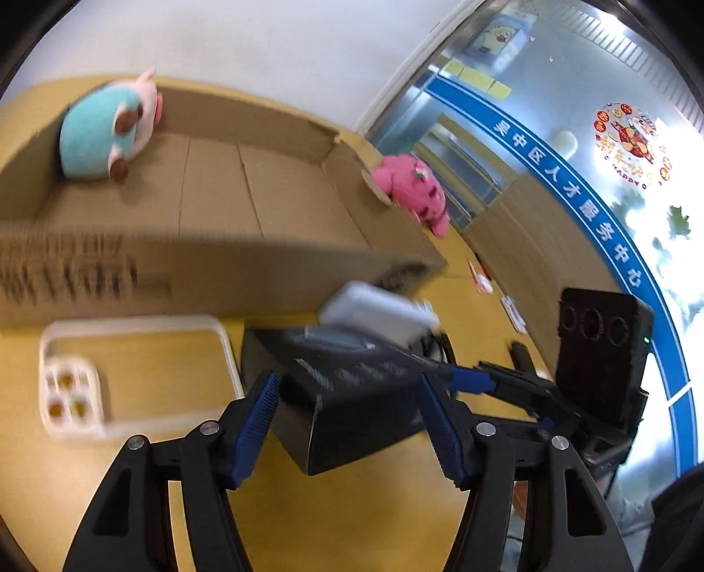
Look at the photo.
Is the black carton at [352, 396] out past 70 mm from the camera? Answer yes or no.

yes

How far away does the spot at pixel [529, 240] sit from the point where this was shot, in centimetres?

66.0 cm from the camera.

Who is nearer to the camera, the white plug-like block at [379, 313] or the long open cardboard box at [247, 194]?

The white plug-like block.

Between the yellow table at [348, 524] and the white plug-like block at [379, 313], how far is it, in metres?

Best guess: 0.173 m.

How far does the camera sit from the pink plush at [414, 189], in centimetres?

The camera is 53.1 cm from the pink plush at [414, 189].

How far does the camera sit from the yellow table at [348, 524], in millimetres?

Looks like 146 mm.

